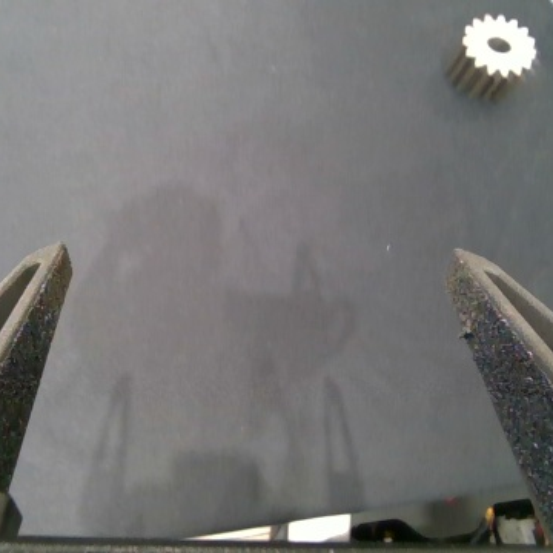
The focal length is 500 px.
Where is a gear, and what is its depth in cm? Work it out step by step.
Position in the image: (495, 60)
Edge pixels: (463, 45), (525, 72)
Span in pixels = sqrt((525 - 463)^2 + (72 - 45)^2) = 68 px
True span: about 3.8 cm
Distance from the camera = focal length * true span / span in pixels = 500 * 3.8 / 68 = 27.9 cm
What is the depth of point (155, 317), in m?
0.256
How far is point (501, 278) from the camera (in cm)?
11.1
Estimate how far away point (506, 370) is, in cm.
9.9
